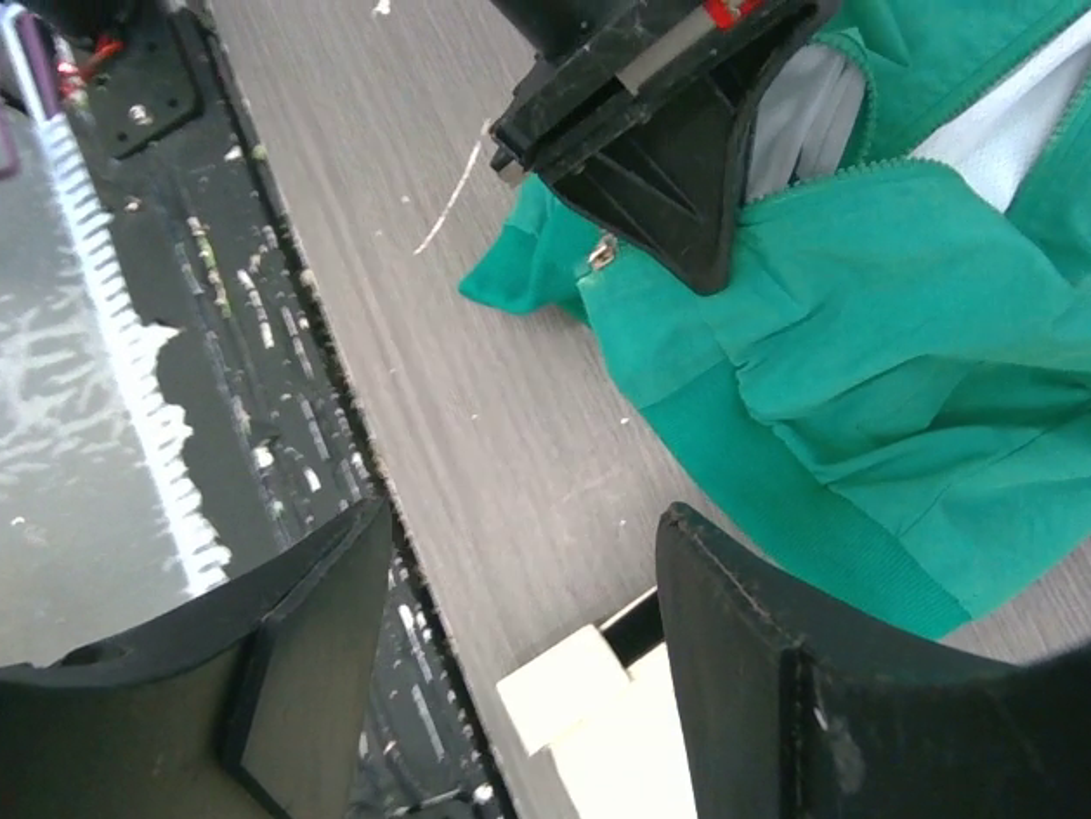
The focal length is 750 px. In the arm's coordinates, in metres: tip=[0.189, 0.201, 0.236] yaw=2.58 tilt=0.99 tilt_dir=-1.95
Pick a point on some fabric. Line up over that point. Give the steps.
Fabric: pixel (913, 380)
Going straight down, the gripper lands at: (642, 502)
Error right in the image ≈ 0.113 m
Error up in the image ≈ 0.049 m
Image right, in the arm's axes = (cos(yaw), sin(yaw)) = (cos(2.58), sin(2.58)) = (-0.846, 0.533)
Image up, in the arm's axes = (-sin(yaw), cos(yaw)) = (-0.533, -0.846)
Move = error right * image right + error up * image up = 0.113 * (-0.846, 0.533) + 0.049 * (-0.533, -0.846) = (-0.122, 0.019) m
New position = tip + move = (0.189, 0.201) + (-0.122, 0.019) = (0.067, 0.220) m
Distance to move = sqrt((-0.122)^2 + 0.019^2) = 0.123 m
Already lined up (within 0.02 m)? 0.123 >= 0.02, so no
